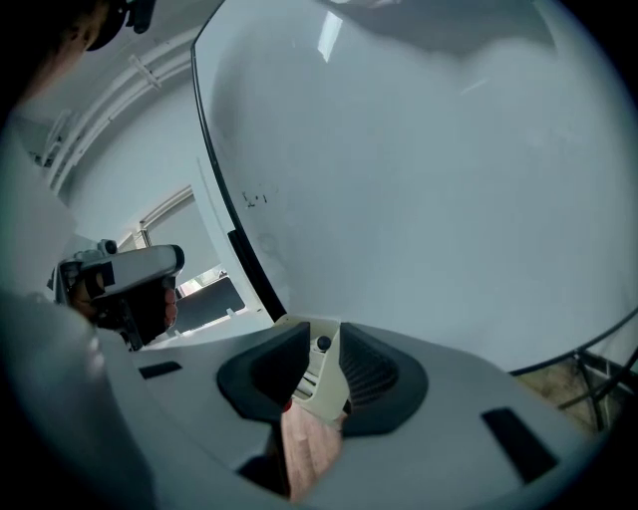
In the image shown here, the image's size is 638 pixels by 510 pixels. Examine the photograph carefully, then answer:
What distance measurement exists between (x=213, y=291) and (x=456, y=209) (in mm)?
1208

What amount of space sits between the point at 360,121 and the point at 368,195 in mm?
61

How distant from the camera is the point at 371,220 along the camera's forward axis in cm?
12.4

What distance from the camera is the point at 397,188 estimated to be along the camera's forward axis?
0.342ft

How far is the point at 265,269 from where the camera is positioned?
232 millimetres

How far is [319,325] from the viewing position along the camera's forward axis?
19.4 cm

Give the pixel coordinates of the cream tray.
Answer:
(326, 390)

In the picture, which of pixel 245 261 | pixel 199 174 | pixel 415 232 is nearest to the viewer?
pixel 415 232

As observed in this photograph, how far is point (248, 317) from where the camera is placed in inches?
34.28

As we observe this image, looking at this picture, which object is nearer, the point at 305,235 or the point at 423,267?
the point at 423,267

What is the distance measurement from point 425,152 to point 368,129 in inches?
1.81

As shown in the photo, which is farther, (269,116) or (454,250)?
(269,116)

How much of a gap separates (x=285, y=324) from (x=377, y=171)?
243 millimetres

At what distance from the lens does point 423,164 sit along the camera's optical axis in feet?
0.288

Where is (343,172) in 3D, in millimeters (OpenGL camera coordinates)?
(19, 67, -119)

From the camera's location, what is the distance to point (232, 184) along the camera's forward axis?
0.195m

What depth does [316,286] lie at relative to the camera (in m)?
0.189

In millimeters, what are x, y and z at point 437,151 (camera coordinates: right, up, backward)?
(82, 70, -79)
